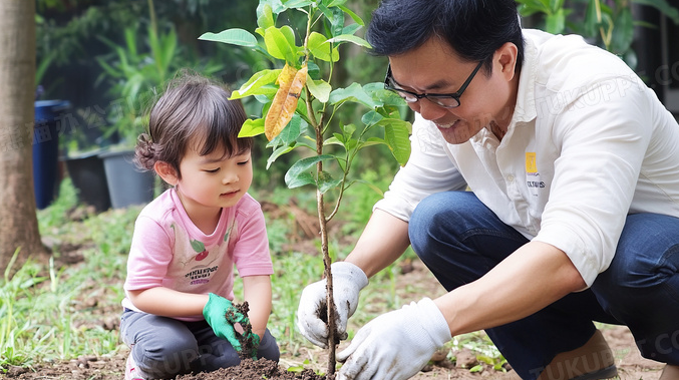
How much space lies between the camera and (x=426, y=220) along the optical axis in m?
2.10

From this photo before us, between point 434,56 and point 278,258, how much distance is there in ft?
8.14

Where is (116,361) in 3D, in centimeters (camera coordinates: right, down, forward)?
(-78, 60, 253)

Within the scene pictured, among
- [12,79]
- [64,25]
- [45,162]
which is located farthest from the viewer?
[64,25]

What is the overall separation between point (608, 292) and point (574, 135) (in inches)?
16.7

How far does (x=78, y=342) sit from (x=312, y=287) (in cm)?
126

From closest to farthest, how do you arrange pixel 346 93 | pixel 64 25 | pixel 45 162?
1. pixel 346 93
2. pixel 45 162
3. pixel 64 25

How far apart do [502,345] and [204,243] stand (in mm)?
949

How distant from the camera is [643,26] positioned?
803 centimetres

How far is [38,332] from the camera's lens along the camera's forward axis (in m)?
2.73

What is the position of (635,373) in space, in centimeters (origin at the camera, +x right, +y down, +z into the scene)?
(105, 65, 253)

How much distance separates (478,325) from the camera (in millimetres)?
1556

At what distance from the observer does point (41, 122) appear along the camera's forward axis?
5477 mm

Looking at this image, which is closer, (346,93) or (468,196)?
(346,93)

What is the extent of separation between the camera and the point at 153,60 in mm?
6588

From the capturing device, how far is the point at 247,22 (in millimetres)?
6370

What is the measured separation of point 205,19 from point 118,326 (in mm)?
4409

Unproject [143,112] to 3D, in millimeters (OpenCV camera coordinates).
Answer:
(-633, -250, 2328)

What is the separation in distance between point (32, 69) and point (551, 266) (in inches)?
123

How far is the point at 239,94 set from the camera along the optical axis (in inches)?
60.9

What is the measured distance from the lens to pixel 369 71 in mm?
5344

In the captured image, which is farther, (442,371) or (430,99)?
(442,371)
